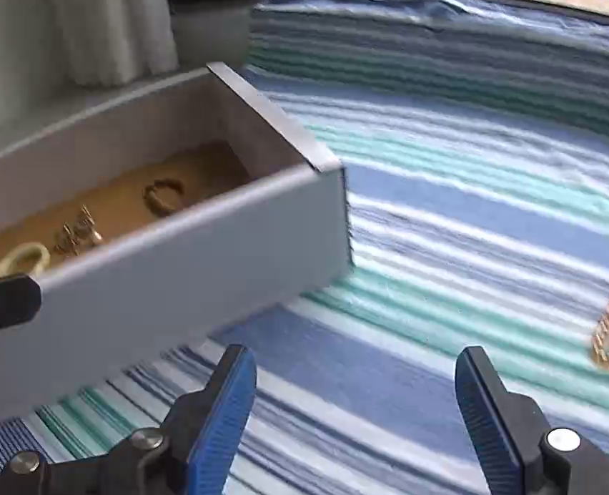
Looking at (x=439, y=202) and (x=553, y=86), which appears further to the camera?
(x=553, y=86)

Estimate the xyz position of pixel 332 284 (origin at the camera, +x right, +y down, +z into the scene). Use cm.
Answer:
(2.1, 2.8, 33.6)

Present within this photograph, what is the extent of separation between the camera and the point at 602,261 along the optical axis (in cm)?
30.5

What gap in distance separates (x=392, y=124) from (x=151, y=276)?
371 millimetres

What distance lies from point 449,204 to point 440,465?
0.244 m

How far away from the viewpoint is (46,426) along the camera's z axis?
26.6 centimetres

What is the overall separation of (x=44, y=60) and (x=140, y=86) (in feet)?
1.216

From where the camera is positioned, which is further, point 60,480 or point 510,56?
point 510,56

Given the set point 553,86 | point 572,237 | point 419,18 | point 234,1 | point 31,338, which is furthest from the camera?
point 234,1

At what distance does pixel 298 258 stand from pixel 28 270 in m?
0.308

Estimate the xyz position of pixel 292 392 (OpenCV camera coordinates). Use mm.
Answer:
(-9, 92, 271)

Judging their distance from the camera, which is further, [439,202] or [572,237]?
[439,202]

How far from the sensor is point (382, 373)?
10.72 inches

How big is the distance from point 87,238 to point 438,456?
38.6cm

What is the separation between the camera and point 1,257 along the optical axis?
1.404 feet

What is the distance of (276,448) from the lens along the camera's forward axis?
243 mm

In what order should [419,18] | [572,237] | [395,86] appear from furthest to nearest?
[395,86]
[419,18]
[572,237]

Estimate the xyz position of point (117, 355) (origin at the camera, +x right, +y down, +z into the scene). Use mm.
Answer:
(-132, 75, 282)

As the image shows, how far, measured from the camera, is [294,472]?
0.230 m

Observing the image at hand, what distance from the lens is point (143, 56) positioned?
32.92 inches

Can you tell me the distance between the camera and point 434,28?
0.532 metres

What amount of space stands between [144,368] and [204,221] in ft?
0.411

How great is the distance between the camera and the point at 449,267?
0.331m
